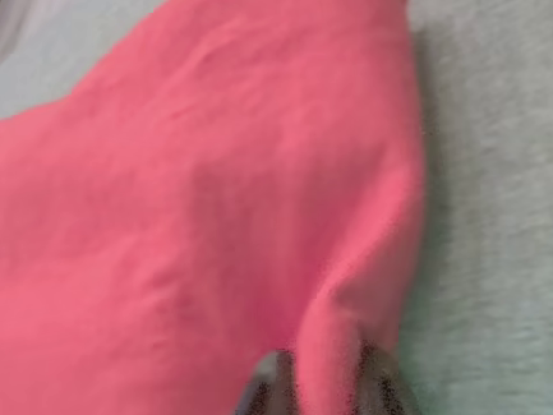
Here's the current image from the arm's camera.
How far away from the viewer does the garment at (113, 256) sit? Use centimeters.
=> About 11.3 centimeters.
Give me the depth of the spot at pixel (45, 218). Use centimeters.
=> Depth: 12.9 centimeters.
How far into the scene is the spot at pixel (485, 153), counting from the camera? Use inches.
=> 4.3 inches, roughly.
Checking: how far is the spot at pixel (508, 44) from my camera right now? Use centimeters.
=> The camera is 11.7 centimeters from the spot at pixel (508, 44).
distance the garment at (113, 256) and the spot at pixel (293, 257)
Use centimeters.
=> Looks like 3.4 centimeters.
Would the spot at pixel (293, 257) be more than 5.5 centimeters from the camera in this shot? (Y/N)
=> Y
